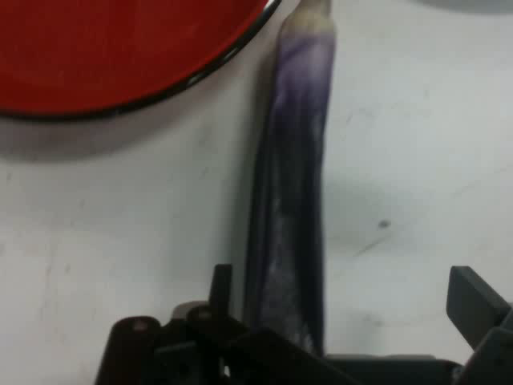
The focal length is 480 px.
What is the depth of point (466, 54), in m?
0.258
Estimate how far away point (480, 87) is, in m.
0.255
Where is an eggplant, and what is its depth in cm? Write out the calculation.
Location: (284, 286)
Opposite edges: (254, 175), (320, 177)
Apparent span = sqrt((320 - 254)**2 + (177 - 175)**2) = 66 px
Actual span ~ 3.0 cm
Depth = focal length * actual span / apparent span = 480 * 3.0 / 66 = 21.8 cm
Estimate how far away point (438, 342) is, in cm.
23.9
